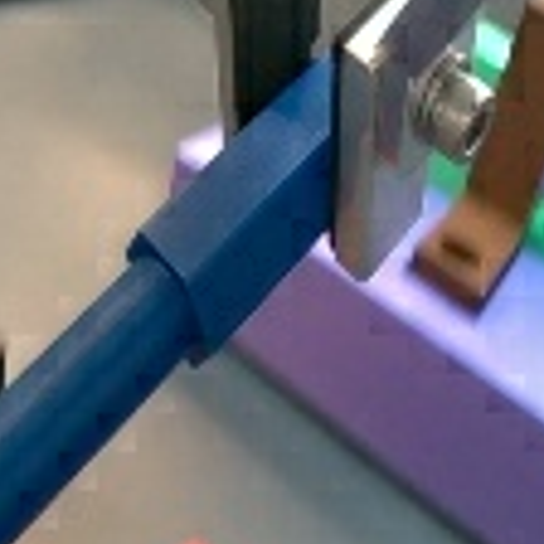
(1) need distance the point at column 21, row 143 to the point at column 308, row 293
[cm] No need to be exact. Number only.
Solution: 19
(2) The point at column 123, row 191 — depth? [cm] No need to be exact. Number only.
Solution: 40
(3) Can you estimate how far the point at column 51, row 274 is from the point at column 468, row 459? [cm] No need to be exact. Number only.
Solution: 19
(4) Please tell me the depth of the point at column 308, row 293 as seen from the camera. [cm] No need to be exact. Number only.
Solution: 30
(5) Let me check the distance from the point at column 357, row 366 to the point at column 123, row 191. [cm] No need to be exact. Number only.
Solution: 16
